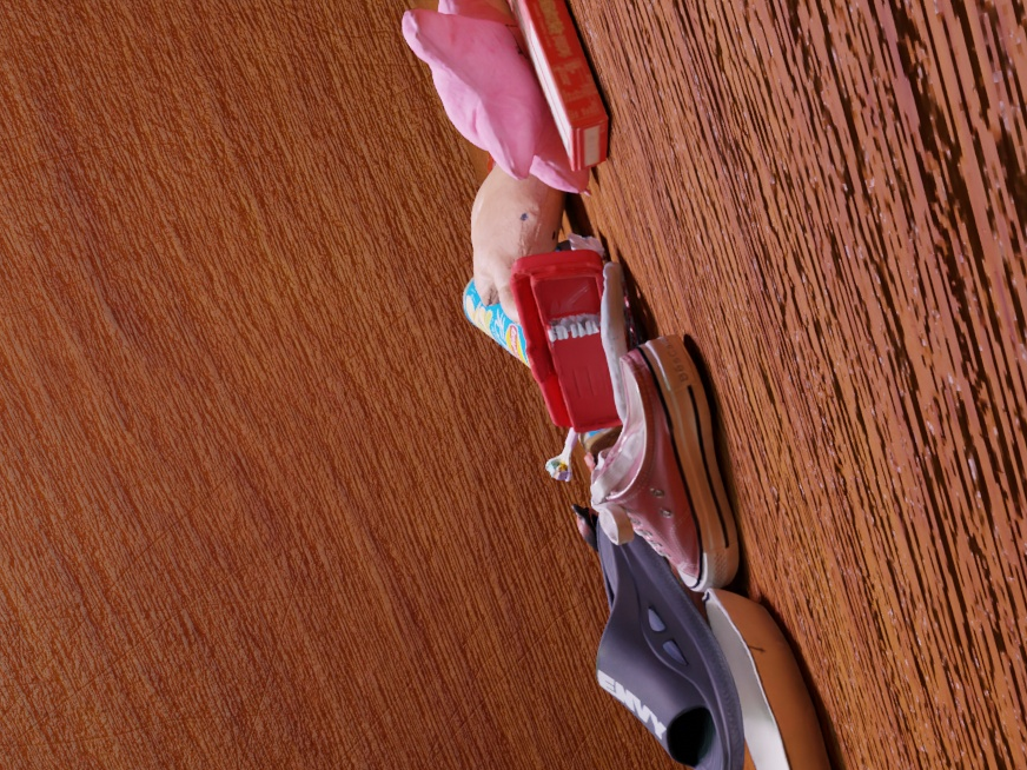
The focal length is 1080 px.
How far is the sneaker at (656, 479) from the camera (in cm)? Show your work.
Edge pixels: (645, 342), (701, 591)
Real size across the line of sight ≈ 17.5 cm
Size in the image = √((701 − 645)² + (591 − 342)²) = 255 px
Distance from the camera = focal length × real size ÷ size in the image = 1080 × 17.5 ÷ 255 = 74.1 cm
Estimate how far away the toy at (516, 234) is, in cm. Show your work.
Edge pixels: (545, 183), (483, 302)
Real size across the line of sight ≈ 12.1 cm
Size in the image = √((545 − 483)² + (302 − 183)²) = 134 px
Distance from the camera = focal length × real size ÷ size in the image = 1080 × 12.1 ÷ 134 = 97.5 cm
